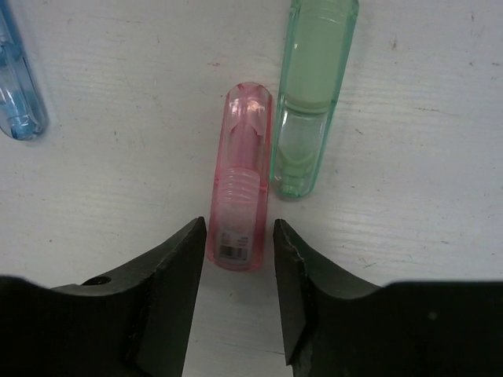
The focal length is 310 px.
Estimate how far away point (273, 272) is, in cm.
15.5
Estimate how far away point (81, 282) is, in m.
0.17
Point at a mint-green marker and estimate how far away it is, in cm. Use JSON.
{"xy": [322, 23], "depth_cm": 12.0}
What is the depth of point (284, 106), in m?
0.13
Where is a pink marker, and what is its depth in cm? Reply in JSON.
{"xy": [234, 245], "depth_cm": 14.3}
